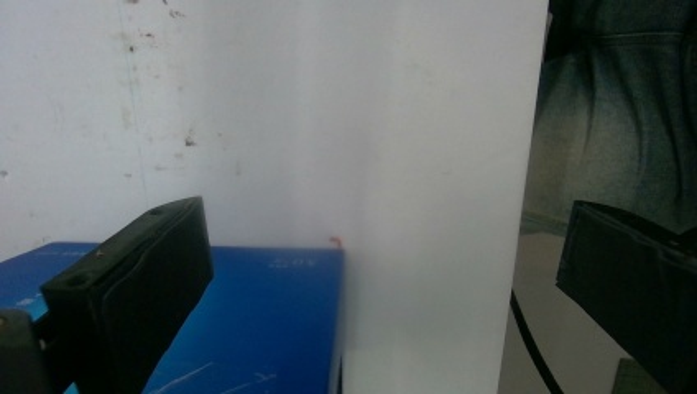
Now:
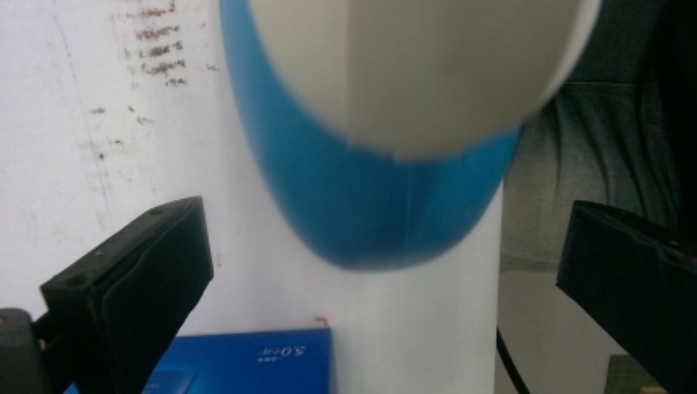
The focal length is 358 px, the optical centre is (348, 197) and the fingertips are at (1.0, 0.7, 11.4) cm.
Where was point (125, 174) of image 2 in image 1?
[153, 70]
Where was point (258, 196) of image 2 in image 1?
[284, 103]
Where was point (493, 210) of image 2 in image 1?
[520, 153]
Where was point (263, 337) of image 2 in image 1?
[275, 251]
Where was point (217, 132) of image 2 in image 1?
[248, 31]
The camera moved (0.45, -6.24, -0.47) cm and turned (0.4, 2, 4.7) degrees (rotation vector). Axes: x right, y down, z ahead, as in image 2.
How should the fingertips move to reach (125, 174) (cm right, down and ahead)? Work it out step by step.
Match in image 1: (153, 70)
Lens distortion: small
Without the rotation = (153, 70) rotated by (-0.4, -2, -4.7) degrees = (127, 87)
Parallax in y = 87 - 174 = -87 px
Pixels from centre = 87 - 197 = -110 px
Depth = (focal length * move down - pixels from centre * move ahead) / parallax = (358 * (-6.24) - (-110) * (-0.47)) / (-87) = (-2233.92 - 51.7) / (-87) = -2285.62 / (-87) = 26.3 cm
Right of the camera ~ -16.6 cm
Down from the camera ~ -1.7 cm
Offset = (right, down, depth) - fingertips = (-16.6, -1.7, 26.3) - (1.0, 0.7, 11.4) = (-17.6, -2.4, 14.9) cm
Between the fingers? no
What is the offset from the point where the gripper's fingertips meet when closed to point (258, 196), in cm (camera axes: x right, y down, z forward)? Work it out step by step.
Match in image 1: (284, 103)
Lens distortion: small
Without the rotation = (284, 103) rotated by (-0.4, -2, -4.7) degrees = (264, 111)
Parallax in y = 111 - 196 = -85 px
Pixels from centre = 111 - 197 = -86 px
Depth = (focal length * move down - pixels from centre * move ahead) / parallax = (358 * (-6.24) - (-86) * (-0.47)) / (-85) = (-2233.92 - 40.42) / (-85) = -2274.34 / (-85) = 26.8 cm
Right of the camera = (x - centre x) * depth / focal length = (258 - 348) * 26.8 / 358 = -6.7 cm
Down from the camera = (y - centre y) * depth / focal length = (196 - 197) * 26.8 / 358 = -0.1 cm
Offset = (right, down, depth) - fingertips = (-6.7, -0.1, 26.8) - (1.0, 0.7, 11.4) = (-7.7, -0.8, 15.4) cm
Between the fingers? no
